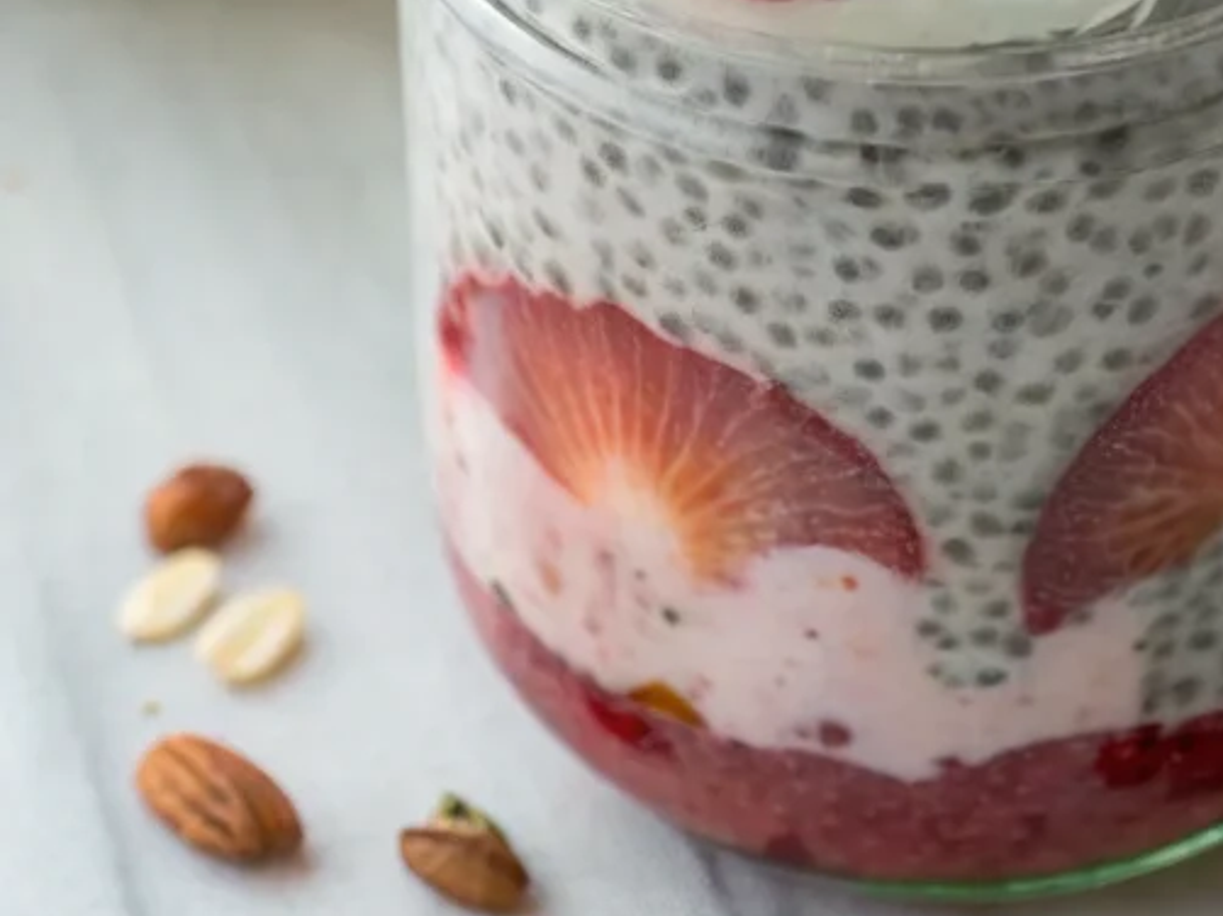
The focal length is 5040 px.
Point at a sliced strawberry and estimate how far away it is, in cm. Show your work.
Position in the image: (668, 432)
Edge pixels: (444, 317), (924, 561)
Size in pixels = √((924 - 444)² + (561 - 317)²) = 538 px
True size ≈ 4.1 cm
Distance from the camera = focal length · true size / size in pixels = 5040 · 4.1 / 538 = 38.4 cm
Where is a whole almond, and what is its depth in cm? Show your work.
Position in the image: (218, 800)
Edge pixels: (142, 756), (298, 846)
Size in pixels = √((298 - 142)² + (846 - 756)²) = 180 px
True size ≈ 1.5 cm
Distance from the camera = focal length · true size / size in pixels = 5040 · 1.5 / 180 = 42.0 cm
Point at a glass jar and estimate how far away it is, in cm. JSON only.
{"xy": [961, 303], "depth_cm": 36.8}
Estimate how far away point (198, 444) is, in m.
0.46
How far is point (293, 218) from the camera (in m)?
0.48
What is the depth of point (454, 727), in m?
0.43
